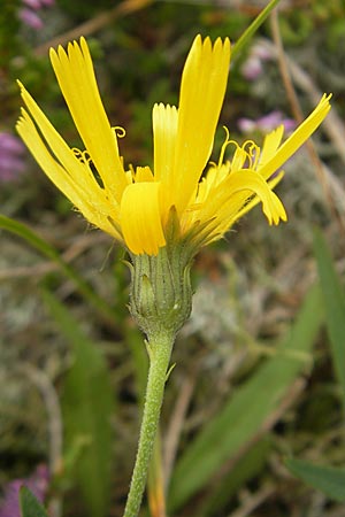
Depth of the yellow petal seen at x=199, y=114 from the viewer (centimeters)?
About 11.7 cm
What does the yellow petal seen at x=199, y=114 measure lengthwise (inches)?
About 0.6 in
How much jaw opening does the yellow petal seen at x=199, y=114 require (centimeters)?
About 0.4 cm
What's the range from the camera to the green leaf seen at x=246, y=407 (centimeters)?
About 18.1 cm
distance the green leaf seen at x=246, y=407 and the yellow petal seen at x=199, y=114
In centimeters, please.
About 7.3 cm
